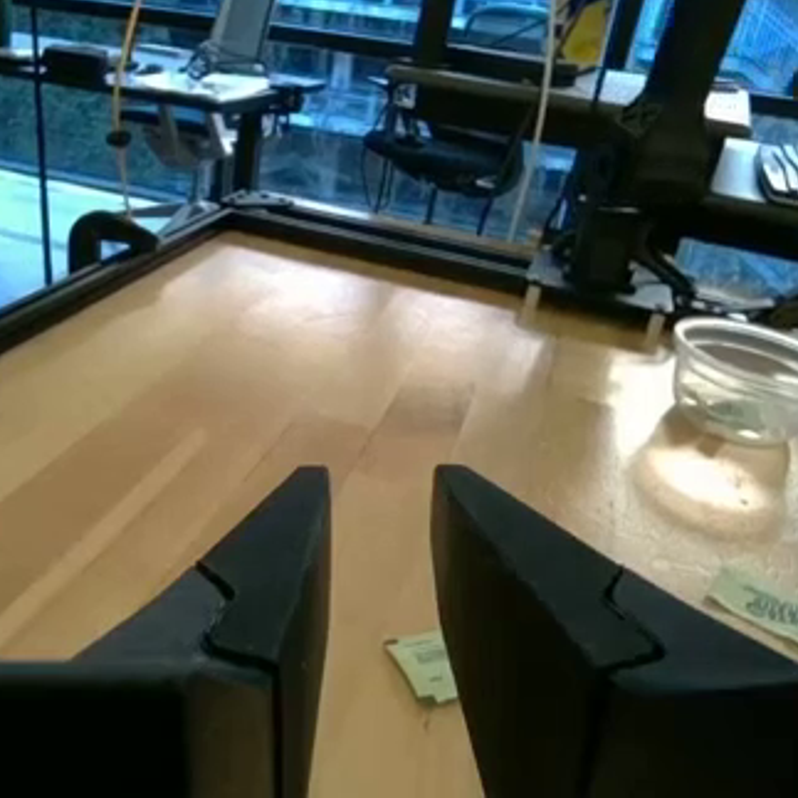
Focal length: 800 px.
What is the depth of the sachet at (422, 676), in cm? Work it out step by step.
Real size ≈ 2.9 cm
Endpoints: (412, 637), (431, 706)
Apparent size = √((431 − 412)² + (706 − 637)²) = 72 px
Distance = focal length × real size / apparent size = 800 × 2.9 / 72 = 32.2 cm
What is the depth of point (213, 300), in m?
0.627
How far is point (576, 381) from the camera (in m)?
0.575
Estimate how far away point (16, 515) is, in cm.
36.6
